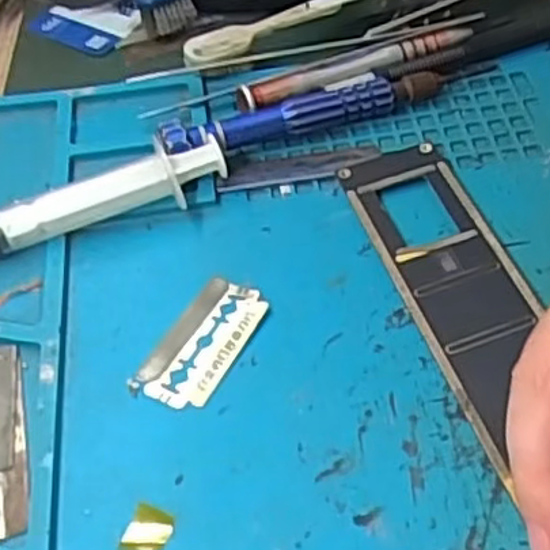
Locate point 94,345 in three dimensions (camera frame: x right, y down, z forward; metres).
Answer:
(-0.051, 0.020, 0.253)

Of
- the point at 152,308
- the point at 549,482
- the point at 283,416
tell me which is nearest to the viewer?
the point at 549,482

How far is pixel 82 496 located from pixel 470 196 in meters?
0.15

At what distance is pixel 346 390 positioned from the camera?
0.771 feet

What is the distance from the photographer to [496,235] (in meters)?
0.26

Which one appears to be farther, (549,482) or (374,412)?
(374,412)

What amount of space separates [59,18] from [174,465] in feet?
0.72

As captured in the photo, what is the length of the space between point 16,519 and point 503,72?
0.22m

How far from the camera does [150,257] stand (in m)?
0.27

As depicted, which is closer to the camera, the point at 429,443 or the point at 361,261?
the point at 429,443

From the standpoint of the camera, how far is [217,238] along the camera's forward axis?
27.5cm

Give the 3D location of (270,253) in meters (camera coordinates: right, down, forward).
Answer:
(-0.001, -0.007, 0.268)

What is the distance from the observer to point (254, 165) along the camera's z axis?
0.966 feet

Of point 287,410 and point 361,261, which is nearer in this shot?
point 287,410

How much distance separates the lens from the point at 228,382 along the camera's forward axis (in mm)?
240

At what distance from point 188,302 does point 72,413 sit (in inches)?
1.78

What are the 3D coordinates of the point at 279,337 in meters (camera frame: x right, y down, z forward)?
(0.001, 0.018, 0.247)

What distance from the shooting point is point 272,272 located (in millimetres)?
263

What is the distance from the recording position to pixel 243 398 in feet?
0.77

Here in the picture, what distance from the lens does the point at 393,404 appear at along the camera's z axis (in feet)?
0.76

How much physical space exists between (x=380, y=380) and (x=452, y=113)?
11.5 centimetres

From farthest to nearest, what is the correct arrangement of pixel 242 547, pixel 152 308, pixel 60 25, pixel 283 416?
1. pixel 60 25
2. pixel 152 308
3. pixel 283 416
4. pixel 242 547
